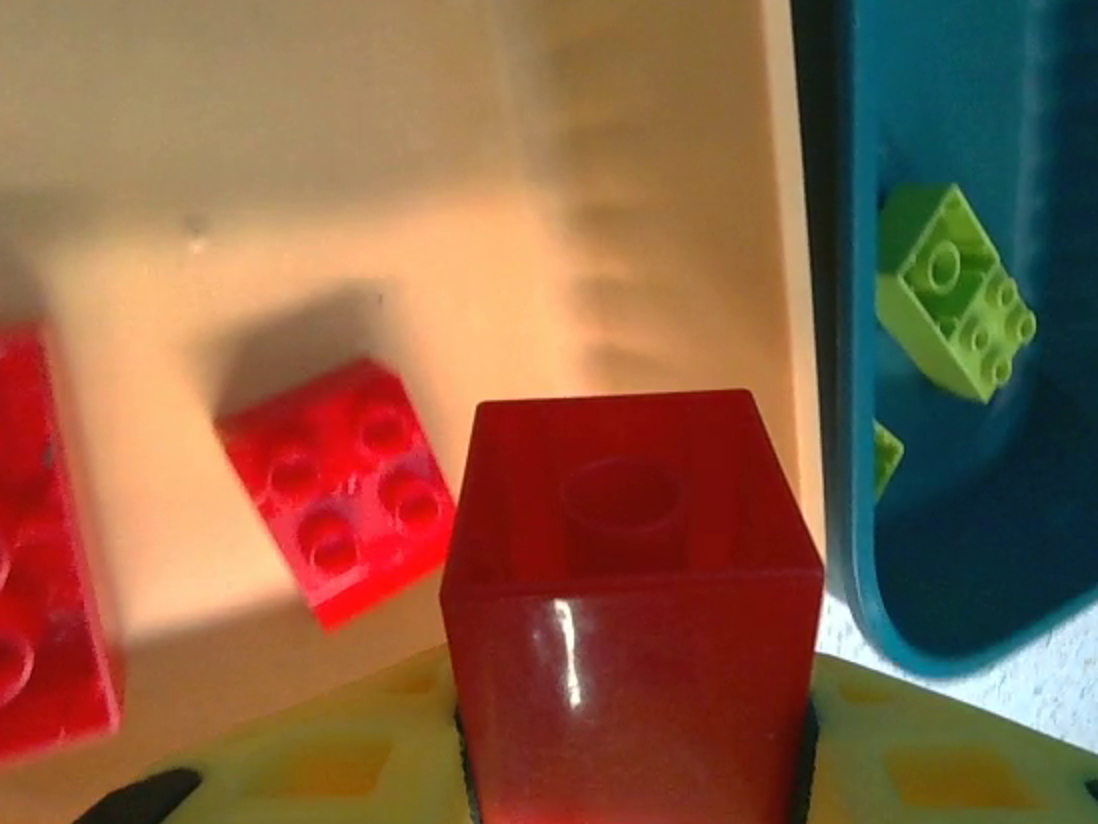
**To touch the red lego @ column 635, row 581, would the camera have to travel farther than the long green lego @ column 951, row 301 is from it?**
no

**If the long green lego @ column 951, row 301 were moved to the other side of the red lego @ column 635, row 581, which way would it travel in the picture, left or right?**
left

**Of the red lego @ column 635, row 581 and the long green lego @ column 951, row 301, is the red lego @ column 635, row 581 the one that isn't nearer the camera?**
no

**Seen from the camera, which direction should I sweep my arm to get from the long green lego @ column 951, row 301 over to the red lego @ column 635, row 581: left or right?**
left

